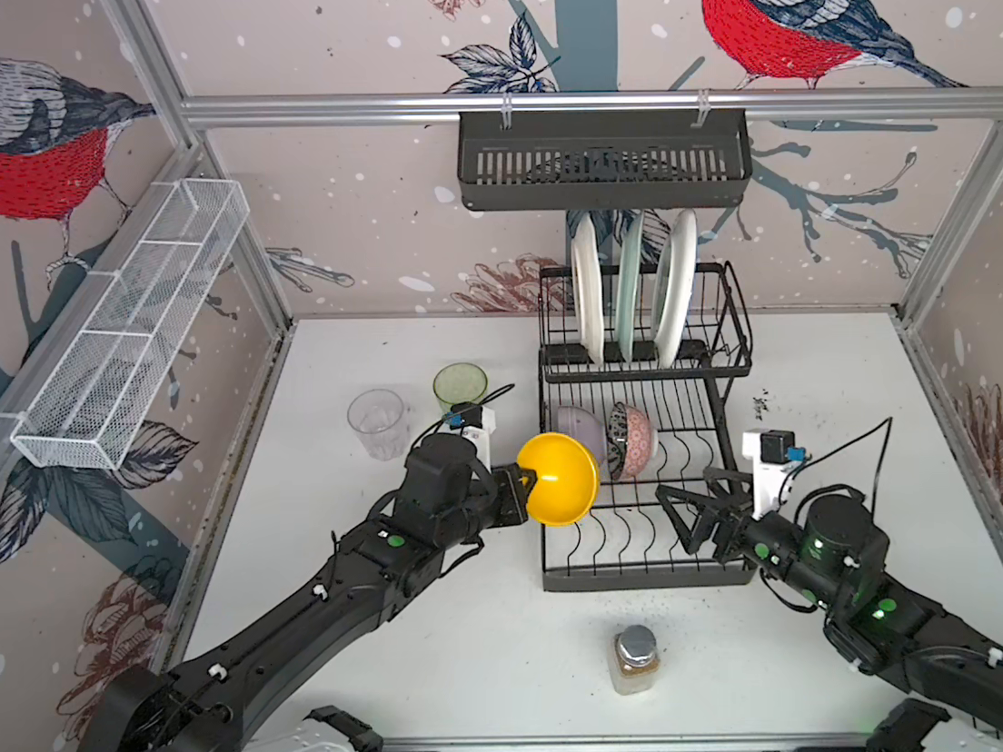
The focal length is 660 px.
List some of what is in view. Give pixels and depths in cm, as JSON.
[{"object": "clear glass tumbler", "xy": [378, 416], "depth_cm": 104.9}, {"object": "pale green plate", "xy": [630, 268], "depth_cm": 77.7}, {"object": "white plate blue rim", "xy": [675, 295], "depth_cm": 77.4}, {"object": "spice jar silver lid", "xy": [636, 664], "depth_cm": 73.4}, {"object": "white wire mesh shelf", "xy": [164, 264], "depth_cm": 86.9}, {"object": "white plate", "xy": [585, 271], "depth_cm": 78.1}]
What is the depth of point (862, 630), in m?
0.599
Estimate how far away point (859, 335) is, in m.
1.204
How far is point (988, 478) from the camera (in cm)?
105.6
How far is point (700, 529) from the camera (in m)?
0.682
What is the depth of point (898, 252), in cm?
118.4
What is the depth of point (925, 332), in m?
1.268
